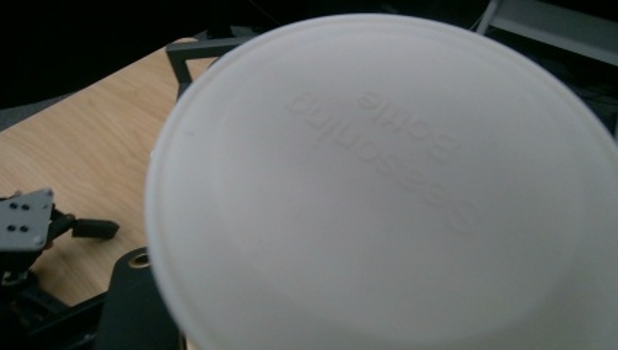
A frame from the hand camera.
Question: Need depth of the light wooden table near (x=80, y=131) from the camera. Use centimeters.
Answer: Approx. 42.2 cm.

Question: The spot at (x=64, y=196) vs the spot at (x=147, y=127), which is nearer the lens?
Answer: The spot at (x=64, y=196).

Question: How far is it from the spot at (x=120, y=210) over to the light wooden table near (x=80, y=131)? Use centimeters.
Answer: Approx. 15.5 cm.

